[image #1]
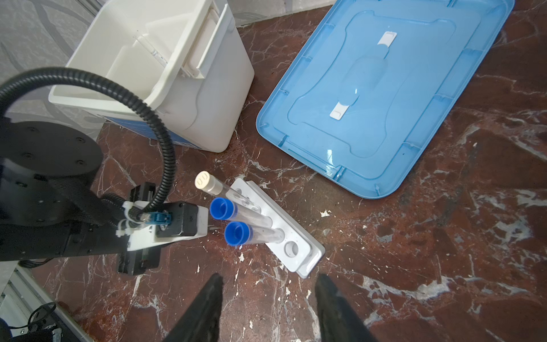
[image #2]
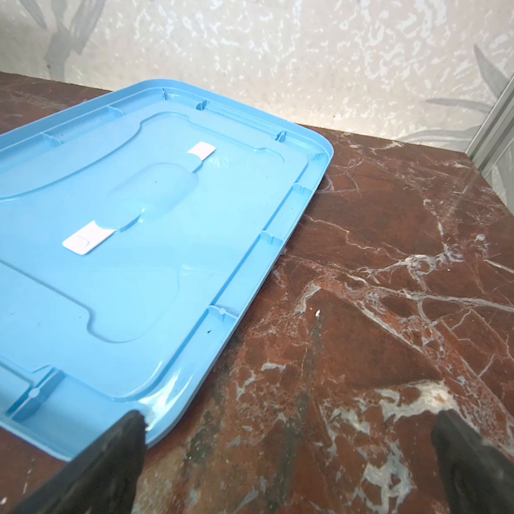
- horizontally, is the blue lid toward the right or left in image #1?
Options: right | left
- right
